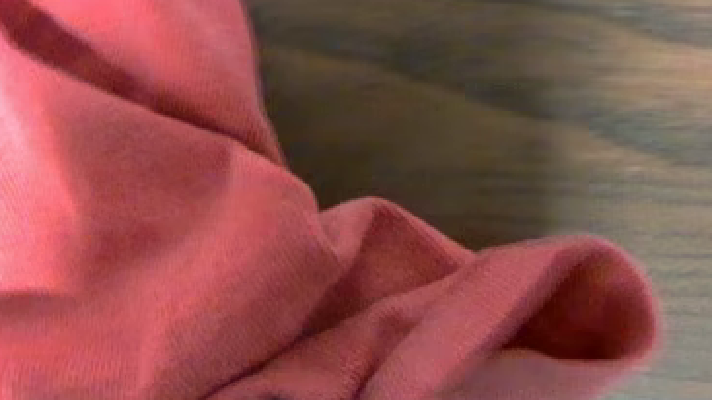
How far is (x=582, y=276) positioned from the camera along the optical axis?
4.01 inches

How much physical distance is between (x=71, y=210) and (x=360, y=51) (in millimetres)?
54

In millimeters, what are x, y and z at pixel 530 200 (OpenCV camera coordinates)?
(30, 0, 110)

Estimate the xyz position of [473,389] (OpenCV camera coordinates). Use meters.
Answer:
(0.018, 0.029, 0.098)

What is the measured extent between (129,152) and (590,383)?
8.4 cm

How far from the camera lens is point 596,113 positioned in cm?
11.0

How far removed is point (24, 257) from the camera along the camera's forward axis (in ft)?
0.33

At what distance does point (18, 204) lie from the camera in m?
0.10

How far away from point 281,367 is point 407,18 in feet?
0.20

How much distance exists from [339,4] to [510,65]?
31mm

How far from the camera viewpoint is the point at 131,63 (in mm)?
101

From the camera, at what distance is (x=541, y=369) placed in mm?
101

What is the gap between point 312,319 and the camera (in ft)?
0.33

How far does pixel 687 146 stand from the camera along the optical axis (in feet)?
0.36

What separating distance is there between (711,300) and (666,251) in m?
0.01

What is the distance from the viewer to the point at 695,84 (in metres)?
0.11

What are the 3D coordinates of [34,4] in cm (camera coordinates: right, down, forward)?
(-5.2, -3.1, 10.0)
